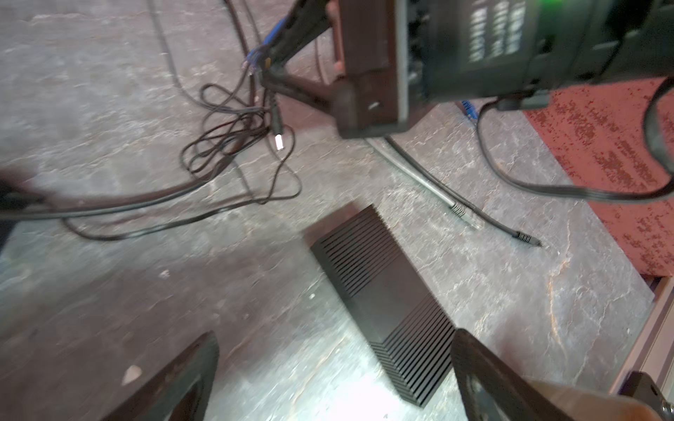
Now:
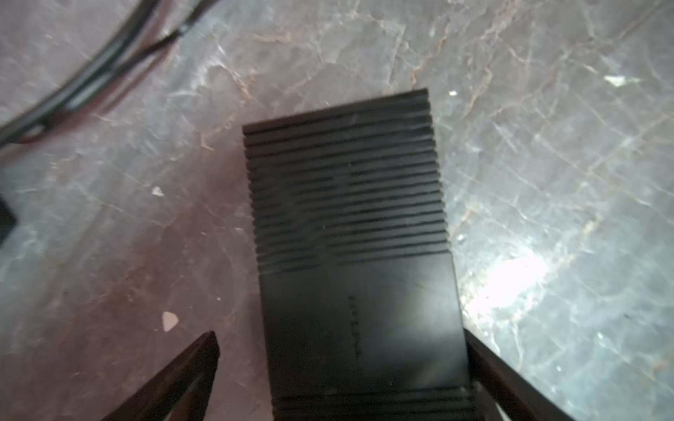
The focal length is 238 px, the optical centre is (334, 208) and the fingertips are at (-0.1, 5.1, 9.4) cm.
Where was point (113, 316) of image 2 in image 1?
[77, 363]
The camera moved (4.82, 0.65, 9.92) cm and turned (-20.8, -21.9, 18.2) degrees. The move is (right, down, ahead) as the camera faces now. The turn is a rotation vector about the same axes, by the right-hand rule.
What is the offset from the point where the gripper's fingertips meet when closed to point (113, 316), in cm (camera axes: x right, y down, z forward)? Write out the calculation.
In image 1: (77, 363)
Lens distortion: small
Without the rotation = (77, 363) rotated by (20.8, 21.9, -18.2) degrees = (269, 276)
Shift in x = 269 - 113 = 156 px
Pixels from centre = 269 - 334 = -65 px
Depth = (focal length * move right - pixels from centre * move ahead) / shift = (238 * 4.82 - (-65) * 9.92) / 156 = (1147.16 - (-644.8)) / 156 = 1791.96 / 156 = 11.5 cm
Right of the camera: about -10.7 cm
Down from the camera: about 4.9 cm
From the fingertips = (right, down, depth) - fingertips = (-10.7, 4.9, 11.5) - (-0.1, 5.1, 9.4) = (-10.6, -0.2, 2.1) cm
Is that point where the fingertips would close? no
